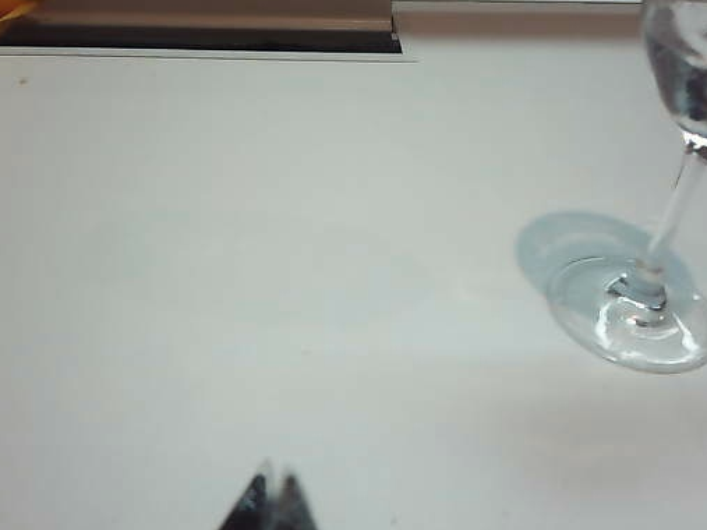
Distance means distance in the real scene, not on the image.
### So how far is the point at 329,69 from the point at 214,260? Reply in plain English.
Just about 244 mm.

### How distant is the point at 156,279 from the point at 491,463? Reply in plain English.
The distance is about 177 mm.

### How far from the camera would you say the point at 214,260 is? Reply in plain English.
It's 322 mm away.

